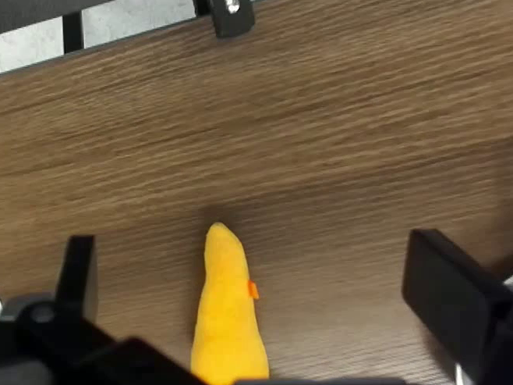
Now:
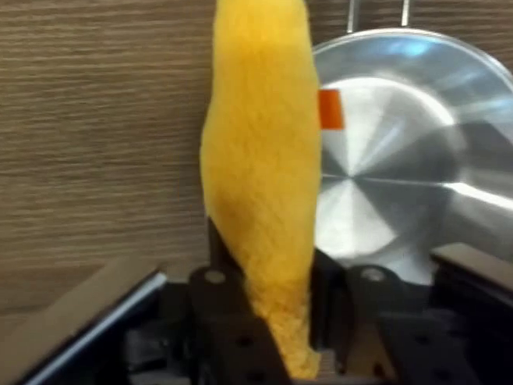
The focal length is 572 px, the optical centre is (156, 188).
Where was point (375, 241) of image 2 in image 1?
out of view
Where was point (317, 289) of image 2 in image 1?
on the gripper
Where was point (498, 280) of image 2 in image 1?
on the gripper
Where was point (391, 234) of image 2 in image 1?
out of view
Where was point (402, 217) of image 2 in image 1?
out of view
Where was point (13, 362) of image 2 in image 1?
on the gripper
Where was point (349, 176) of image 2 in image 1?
out of view
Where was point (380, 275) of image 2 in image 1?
on the gripper
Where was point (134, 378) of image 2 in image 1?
on the gripper
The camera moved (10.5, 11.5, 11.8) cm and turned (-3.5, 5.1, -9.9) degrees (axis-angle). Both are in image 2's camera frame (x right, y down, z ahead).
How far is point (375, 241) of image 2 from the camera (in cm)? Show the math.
In image 1: out of view, so can't triangulate
Depth by eye ≈ 27.2 cm
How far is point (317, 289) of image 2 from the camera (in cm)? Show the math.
In image 1: it moves with the camera, so can't triangulate
Depth by eye ≈ 13.3 cm
